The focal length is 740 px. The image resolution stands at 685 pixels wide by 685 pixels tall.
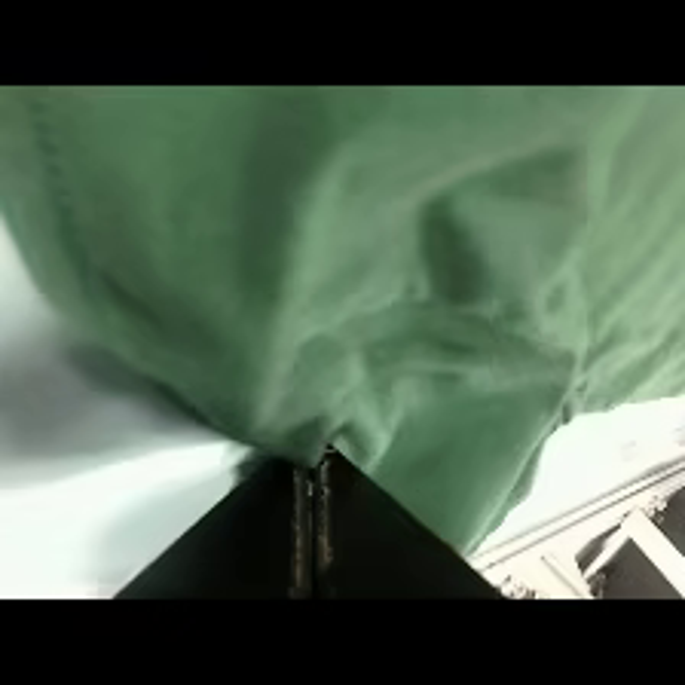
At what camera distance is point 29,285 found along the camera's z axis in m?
0.108

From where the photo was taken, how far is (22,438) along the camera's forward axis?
0.415 ft

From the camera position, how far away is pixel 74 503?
14.7cm

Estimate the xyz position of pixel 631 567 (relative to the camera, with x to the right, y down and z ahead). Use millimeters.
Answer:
(236, 161, 555)

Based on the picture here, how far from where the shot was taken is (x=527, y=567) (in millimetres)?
414

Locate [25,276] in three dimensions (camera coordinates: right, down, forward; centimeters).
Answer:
(-4.3, -1.1, 10.6)

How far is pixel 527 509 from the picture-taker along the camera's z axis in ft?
1.257

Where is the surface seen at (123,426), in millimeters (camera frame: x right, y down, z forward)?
(-37, 14, 140)

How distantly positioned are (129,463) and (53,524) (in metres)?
0.019

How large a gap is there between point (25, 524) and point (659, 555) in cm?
47.4

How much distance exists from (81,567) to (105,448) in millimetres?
38

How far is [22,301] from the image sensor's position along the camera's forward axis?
0.109 metres

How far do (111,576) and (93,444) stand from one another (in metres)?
0.050

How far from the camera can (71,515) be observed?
14.8cm

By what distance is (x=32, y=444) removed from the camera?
0.129 m

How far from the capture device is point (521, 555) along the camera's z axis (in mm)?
417

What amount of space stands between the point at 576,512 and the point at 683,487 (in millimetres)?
178
